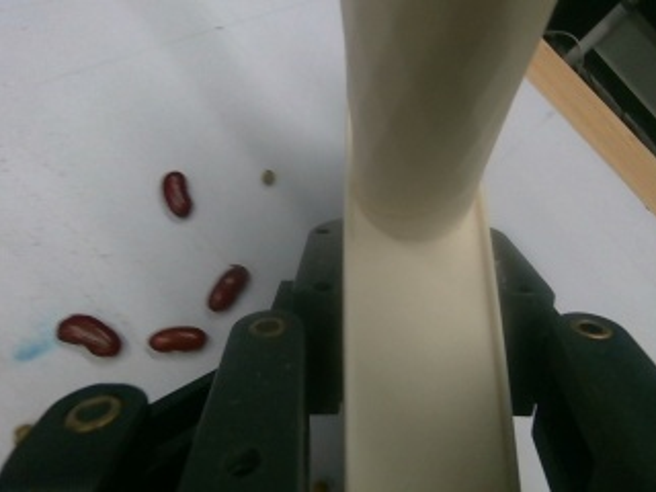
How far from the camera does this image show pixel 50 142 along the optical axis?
14.4 cm

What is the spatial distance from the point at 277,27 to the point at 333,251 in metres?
0.148

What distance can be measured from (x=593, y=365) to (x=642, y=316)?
0.190m

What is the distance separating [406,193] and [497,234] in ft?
0.092

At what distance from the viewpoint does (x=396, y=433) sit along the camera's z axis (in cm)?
6.8

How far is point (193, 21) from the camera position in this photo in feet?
0.609

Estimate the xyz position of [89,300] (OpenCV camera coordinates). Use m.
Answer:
(-0.066, 0.015, 0.129)

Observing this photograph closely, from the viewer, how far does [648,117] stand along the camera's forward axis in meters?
1.307

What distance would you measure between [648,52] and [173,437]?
161.3 cm

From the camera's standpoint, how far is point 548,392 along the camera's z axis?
0.226 ft

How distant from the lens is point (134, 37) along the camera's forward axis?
0.172m

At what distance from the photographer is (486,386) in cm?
7.0

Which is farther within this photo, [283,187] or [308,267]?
[283,187]

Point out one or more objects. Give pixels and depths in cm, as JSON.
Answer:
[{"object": "cream tool handle", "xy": [423, 308], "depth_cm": 7.8}]

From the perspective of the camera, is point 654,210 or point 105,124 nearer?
point 105,124

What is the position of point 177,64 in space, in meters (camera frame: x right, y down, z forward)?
(-0.057, -0.069, 0.174)

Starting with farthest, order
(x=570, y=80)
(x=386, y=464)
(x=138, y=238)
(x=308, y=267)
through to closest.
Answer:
(x=570, y=80), (x=138, y=238), (x=308, y=267), (x=386, y=464)

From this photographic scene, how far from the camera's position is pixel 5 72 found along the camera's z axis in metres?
0.149
